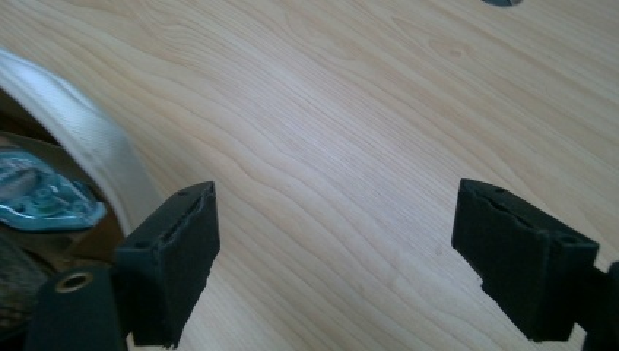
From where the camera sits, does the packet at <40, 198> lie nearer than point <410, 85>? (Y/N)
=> Y
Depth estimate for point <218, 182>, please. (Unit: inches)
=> 8.1 in
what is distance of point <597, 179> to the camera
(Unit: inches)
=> 8.5 in
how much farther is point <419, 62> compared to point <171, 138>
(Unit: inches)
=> 1.4 in
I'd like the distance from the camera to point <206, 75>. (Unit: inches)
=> 9.6 in
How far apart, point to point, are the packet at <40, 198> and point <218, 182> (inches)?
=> 3.9 in
